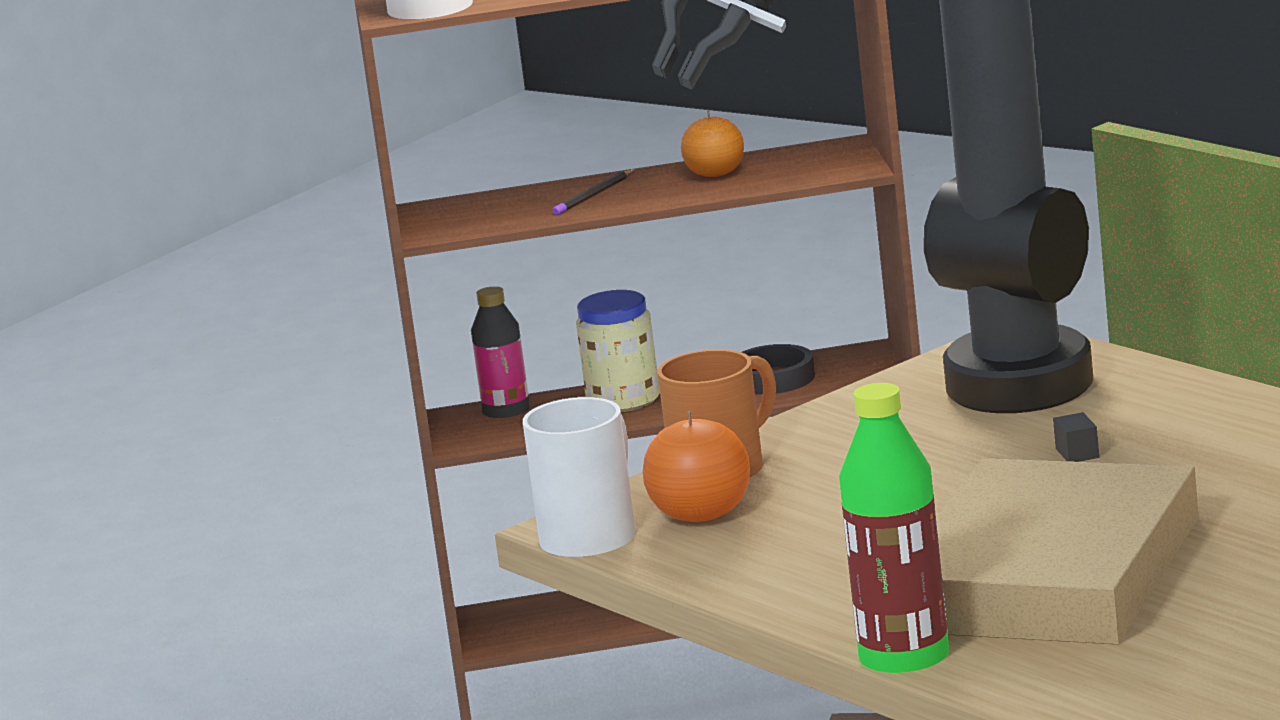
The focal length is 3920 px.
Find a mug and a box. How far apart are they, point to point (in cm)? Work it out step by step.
Mug: at (579, 476), depth ≈ 284.2 cm
Box: at (1060, 546), depth ≈ 267.4 cm
Offset in the image plane ≈ 33.3 cm
Depth offset = 284.2 - 267.4 = 16.8 cm
Distance = sqrt(offset in the image plane^2 + depth offset^2) = sqrt(33.3^2 + 16.8^2) = 37.3 cm
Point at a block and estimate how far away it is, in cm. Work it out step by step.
Position in the image: (1076, 437)
Edge pixels: (1074, 414), (1078, 461)
Span in pixels = sqrt((1078 - 1074)^2 + (461 - 414)^2) = 47 px
True span ≈ 3.7 cm
Distance = focal length * true span / span in pixels = 3920 * 3.7 / 47 = 308.6 cm
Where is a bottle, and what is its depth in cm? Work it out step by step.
Position in the image: (892, 540)
Edge pixels: (875, 383), (905, 671)
Span in pixels = sqrt((905 - 875)^2 + (671 - 383)^2) = 290 px
True span ≈ 19.6 cm
Distance = focal length * true span / span in pixels = 3920 * 19.6 / 290 = 264.9 cm
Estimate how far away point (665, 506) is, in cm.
287.6
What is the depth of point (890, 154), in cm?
417.6
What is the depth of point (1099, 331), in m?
5.759
